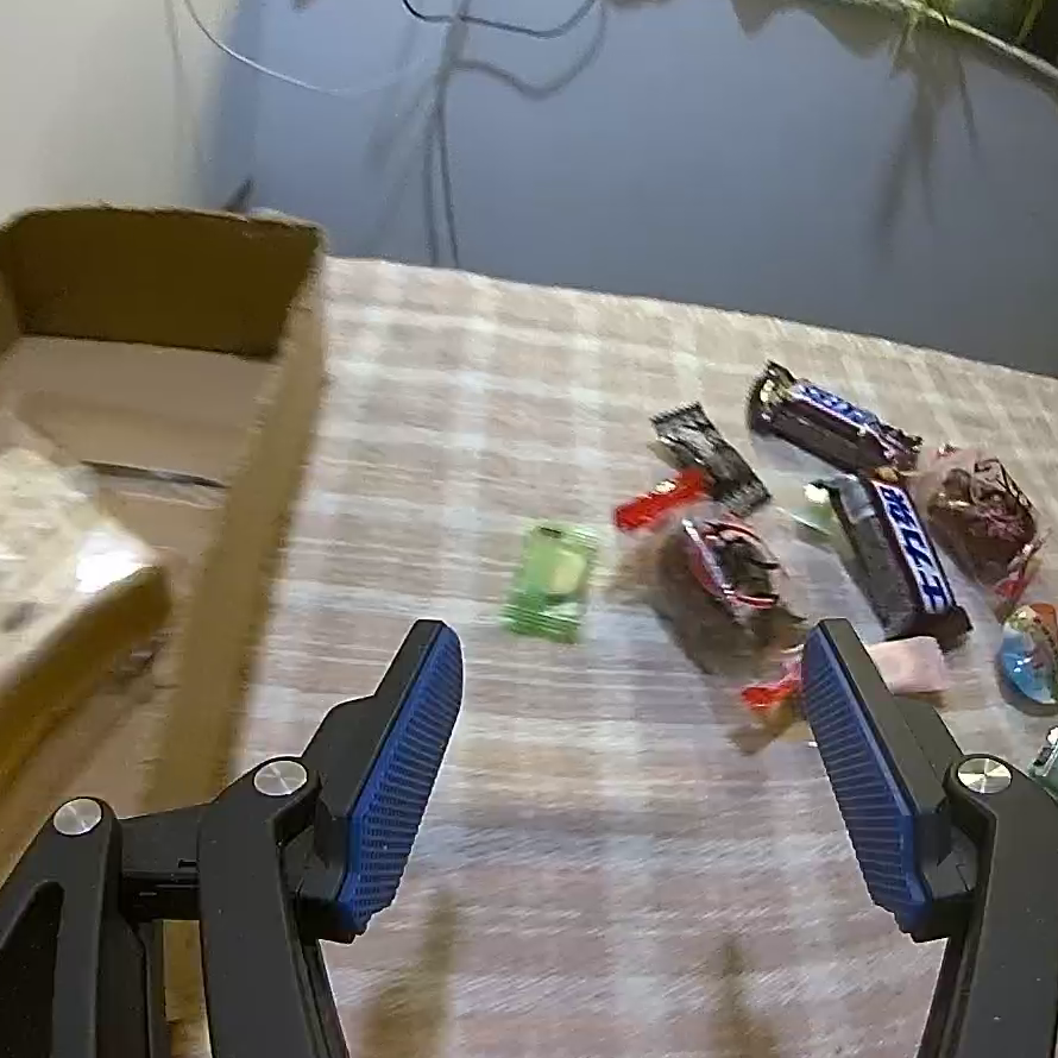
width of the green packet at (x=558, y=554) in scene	2 centimetres
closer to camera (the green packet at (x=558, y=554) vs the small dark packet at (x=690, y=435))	the green packet
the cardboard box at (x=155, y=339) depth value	26 centimetres
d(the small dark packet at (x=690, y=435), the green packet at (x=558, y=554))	8 centimetres
